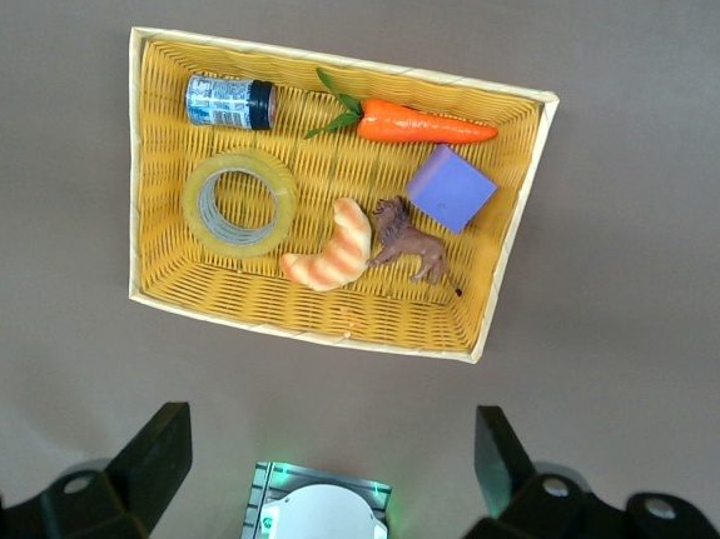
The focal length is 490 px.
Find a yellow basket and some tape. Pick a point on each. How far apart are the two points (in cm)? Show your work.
Yellow basket: pixel (342, 61), depth ≈ 42.9 cm
Tape: pixel (197, 204), depth ≈ 48.8 cm
Gap in the image plane ≈ 19.3 cm
Depth gap = 48.8 - 42.9 = 5.9 cm
Distance = √(gap in the image plane² + depth gap²) = √(19.3² + 5.9²) = 20.2 cm
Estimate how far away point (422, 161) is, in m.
0.521
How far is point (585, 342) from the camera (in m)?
0.594
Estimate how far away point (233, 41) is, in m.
0.423
